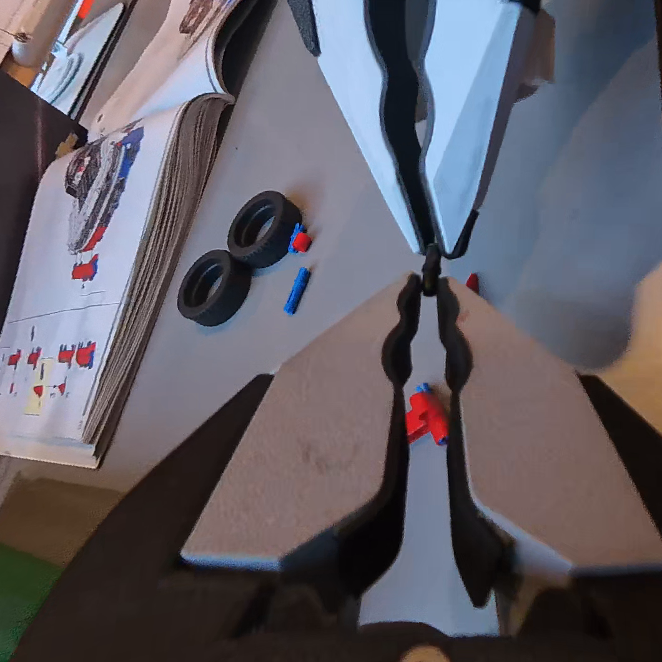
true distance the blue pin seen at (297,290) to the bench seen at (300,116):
0.137 meters
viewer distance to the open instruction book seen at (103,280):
0.357 meters
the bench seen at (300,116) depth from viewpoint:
0.329 meters
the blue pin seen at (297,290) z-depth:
0.257 meters
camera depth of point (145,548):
0.072 meters
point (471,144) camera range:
0.127 meters
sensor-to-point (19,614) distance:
0.174 meters
